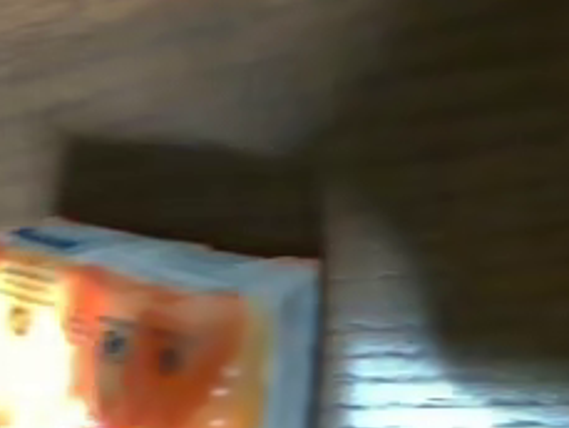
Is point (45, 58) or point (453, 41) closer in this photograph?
point (453, 41)

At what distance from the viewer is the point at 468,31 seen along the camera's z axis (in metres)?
0.110

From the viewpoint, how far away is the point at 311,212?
0.399 feet

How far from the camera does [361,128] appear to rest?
0.117 m

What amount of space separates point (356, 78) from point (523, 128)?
2.3cm

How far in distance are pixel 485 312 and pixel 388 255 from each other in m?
0.015

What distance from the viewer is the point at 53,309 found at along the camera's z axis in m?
0.106

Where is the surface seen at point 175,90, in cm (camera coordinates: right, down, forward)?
(-1.7, -1.9, 12.6)

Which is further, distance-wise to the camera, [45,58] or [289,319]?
[45,58]

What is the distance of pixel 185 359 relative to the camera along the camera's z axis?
0.100 meters

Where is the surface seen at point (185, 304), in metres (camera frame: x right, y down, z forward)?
(-0.013, 0.011, 0.101)

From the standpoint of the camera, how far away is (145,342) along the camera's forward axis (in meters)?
0.101

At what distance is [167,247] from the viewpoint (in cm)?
12.5

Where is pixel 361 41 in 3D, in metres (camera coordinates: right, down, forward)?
(0.010, -0.023, 0.115)

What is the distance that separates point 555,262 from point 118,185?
0.067 metres

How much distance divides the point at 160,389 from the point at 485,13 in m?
0.063

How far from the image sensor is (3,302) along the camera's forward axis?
0.109 meters

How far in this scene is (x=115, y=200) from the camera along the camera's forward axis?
5.25 inches

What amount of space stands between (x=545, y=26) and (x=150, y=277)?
0.193 feet

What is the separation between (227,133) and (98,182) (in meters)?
0.025
